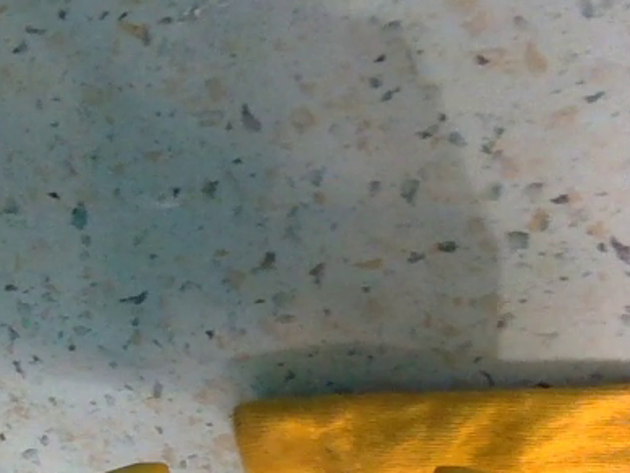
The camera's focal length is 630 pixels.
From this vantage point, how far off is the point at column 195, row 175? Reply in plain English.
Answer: Around 10 cm.
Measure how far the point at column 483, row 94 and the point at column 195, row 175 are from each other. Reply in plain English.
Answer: 4 cm
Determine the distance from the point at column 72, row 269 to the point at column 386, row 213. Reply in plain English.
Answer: About 5 cm, straight-line.
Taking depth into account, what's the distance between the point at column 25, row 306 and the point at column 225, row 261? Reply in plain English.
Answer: Just about 4 cm.
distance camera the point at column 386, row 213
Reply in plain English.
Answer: The point at column 386, row 213 sits about 9 cm away.
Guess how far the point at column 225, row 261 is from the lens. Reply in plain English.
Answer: Somewhere near 10 cm.
